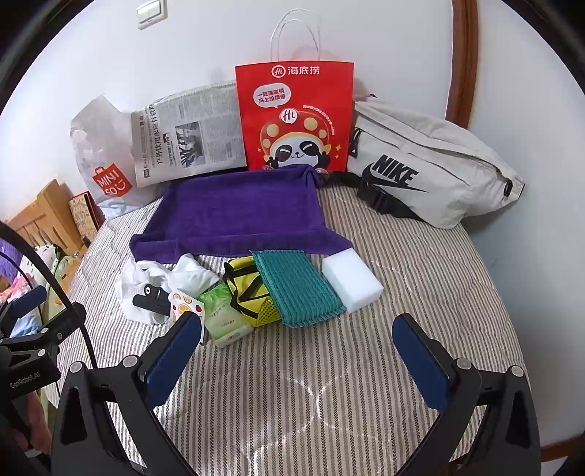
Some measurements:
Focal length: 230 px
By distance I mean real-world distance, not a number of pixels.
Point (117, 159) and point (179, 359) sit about 494 mm from each other.
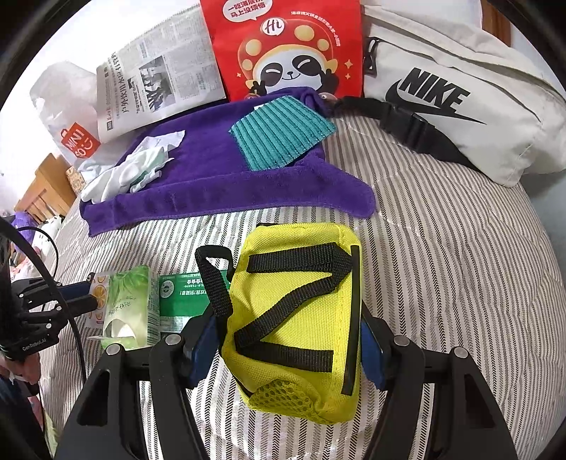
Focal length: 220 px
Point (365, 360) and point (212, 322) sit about 70 mm from each other.
